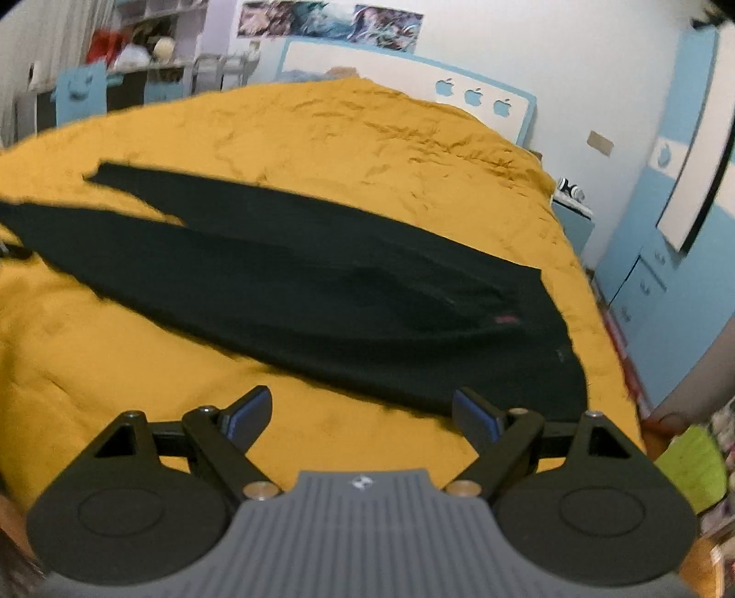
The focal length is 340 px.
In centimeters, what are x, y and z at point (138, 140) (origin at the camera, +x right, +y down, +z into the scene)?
(-63.3, -47.3, 71.8)

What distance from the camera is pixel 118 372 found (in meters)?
0.202

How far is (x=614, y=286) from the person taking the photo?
1759 mm

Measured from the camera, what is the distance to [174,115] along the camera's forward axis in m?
0.920

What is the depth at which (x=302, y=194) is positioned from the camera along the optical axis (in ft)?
1.973

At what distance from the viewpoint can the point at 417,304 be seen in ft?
1.196

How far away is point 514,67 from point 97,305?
231.3 centimetres

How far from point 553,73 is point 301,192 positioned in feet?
6.579

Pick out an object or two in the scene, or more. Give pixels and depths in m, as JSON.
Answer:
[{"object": "bed", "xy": [368, 138], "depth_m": 1.179}, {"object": "pants", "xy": [322, 295], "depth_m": 0.347}]

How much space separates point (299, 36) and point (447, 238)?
2196 millimetres

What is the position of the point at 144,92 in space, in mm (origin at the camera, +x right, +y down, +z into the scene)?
(-1641, -1612, 1772)

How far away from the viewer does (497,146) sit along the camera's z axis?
1.342 metres

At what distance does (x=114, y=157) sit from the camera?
24.39 inches

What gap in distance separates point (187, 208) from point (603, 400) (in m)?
0.666

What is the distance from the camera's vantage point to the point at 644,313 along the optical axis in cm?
137.3

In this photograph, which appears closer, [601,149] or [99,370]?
[99,370]
